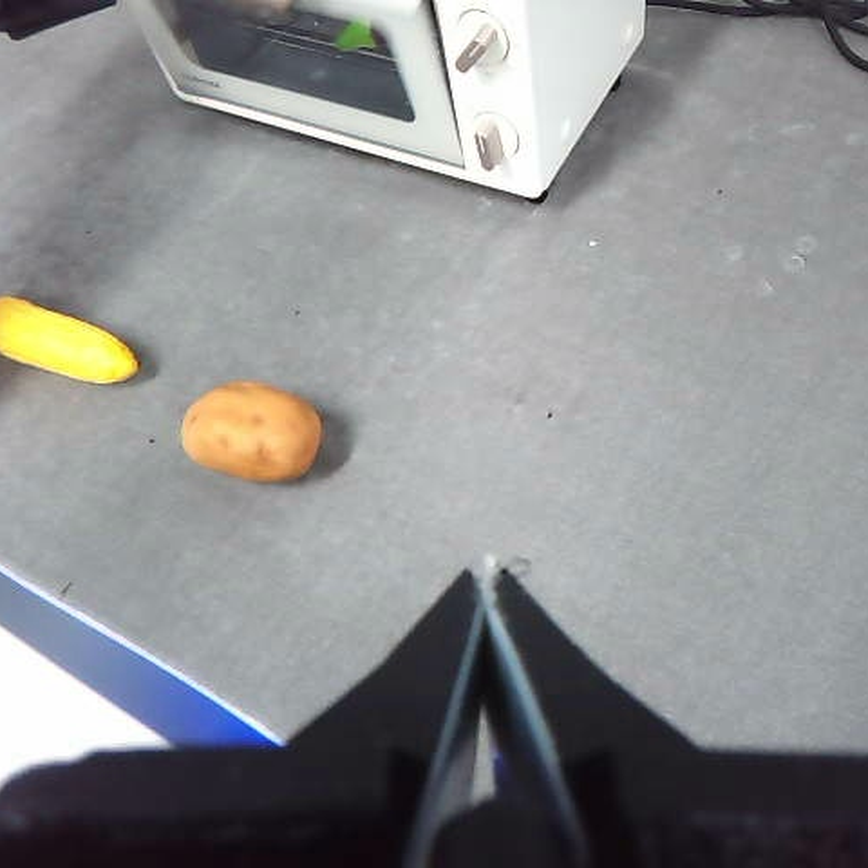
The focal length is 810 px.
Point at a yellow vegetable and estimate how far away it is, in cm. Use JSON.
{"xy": [60, 342], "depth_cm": 58.0}
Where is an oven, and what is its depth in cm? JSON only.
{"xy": [440, 75], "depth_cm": 54.8}
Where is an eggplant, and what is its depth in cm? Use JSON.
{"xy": [360, 33], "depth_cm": 58.5}
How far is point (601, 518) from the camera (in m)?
0.507
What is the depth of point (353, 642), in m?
0.484
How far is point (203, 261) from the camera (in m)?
0.654
